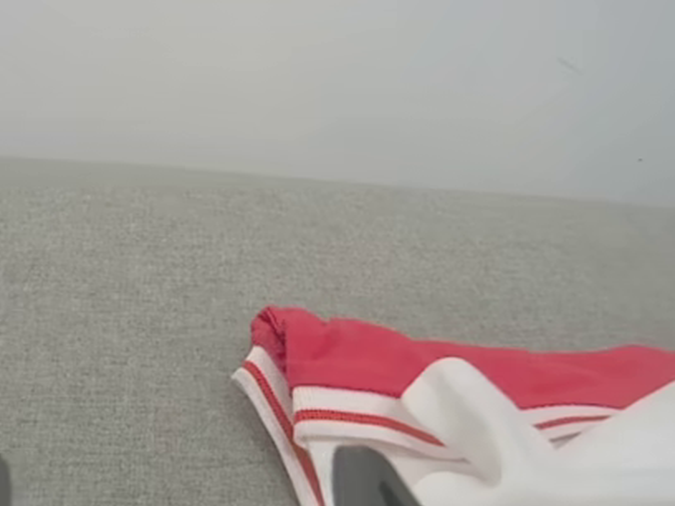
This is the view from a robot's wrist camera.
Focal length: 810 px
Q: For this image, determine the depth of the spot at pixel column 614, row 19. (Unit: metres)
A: Roughly 0.63 m from the viewpoint.
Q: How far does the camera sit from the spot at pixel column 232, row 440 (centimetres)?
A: About 23 cm.
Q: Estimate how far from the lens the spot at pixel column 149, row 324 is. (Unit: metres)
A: About 0.27 m from the camera.
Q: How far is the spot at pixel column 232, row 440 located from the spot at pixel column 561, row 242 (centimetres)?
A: The distance is about 20 cm.
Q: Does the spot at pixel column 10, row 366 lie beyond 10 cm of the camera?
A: Yes
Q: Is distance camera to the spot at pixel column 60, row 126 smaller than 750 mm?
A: Yes
